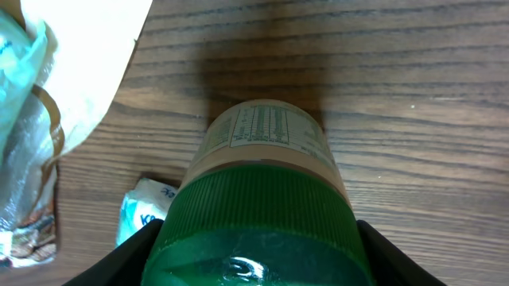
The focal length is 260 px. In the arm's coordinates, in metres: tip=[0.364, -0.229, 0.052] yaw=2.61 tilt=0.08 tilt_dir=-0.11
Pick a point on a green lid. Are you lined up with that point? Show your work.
Green lid: at (258, 229)
Where the gripper would land: (261, 155)
Error right in the image ≈ 0.002 m
Error up in the image ≈ 0.029 m, after correcting for the viewing angle (in raw pixels, the point is below the landing spot)
Image right, in the arm's axes = (cos(yaw), sin(yaw)) = (cos(2.61), sin(2.61)) = (-0.862, 0.507)
Image up, in the arm's axes = (-sin(yaw), cos(yaw)) = (-0.507, -0.862)
Move = error right × image right + error up × image up = 0.002 × (-0.862, 0.507) + 0.029 × (-0.507, -0.862) = (-0.016, -0.024) m
Goal = tip + move = (0.364, -0.229) + (-0.016, -0.024) = (0.348, -0.253) m
Length of the move = √((-0.016)² + (-0.024)²) = 0.029 m
Lined up (within 0.02 m)? 0.029 ≥ 0.02, so no
